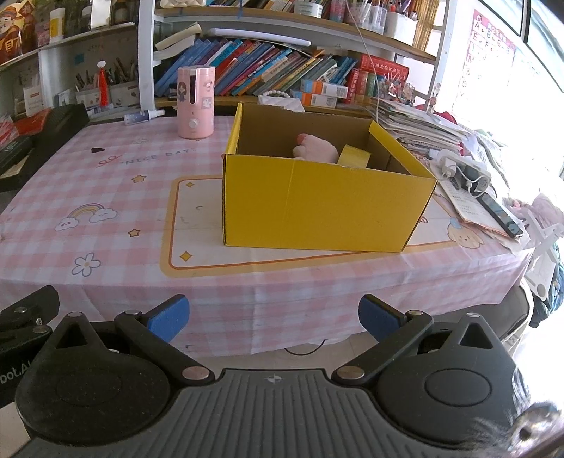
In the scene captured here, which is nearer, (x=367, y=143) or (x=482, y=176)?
(x=367, y=143)

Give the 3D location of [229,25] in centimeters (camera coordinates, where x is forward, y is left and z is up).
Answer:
(62.9, 13.5, 65.9)

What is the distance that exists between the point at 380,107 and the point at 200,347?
2.436 feet

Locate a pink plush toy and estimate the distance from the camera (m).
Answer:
(315,148), 0.389 m

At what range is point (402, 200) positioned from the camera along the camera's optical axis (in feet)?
0.910

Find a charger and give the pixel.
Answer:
(471, 178)

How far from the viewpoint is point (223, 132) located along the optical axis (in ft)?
1.927

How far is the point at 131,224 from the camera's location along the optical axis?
12.58 inches

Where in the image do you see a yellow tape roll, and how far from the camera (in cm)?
[354, 156], 36.9 cm

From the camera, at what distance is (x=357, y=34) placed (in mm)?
605

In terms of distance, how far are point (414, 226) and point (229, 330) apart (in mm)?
276

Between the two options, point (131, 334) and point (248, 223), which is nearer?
point (131, 334)

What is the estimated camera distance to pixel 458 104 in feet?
3.453

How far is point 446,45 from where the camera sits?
584 millimetres

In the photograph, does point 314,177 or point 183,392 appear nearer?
point 183,392

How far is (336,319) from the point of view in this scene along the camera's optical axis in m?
0.357

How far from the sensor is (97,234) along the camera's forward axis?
0.297 metres

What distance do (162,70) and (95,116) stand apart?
0.268 m

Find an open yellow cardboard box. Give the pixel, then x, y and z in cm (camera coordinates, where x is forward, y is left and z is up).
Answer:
(324,204), at (27.7, -5.5, 3.2)

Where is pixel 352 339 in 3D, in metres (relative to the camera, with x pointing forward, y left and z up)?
(1.036, -0.344, -0.447)

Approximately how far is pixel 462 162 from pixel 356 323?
523 mm

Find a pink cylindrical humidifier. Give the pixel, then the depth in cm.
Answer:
(194, 102), 48.9 cm
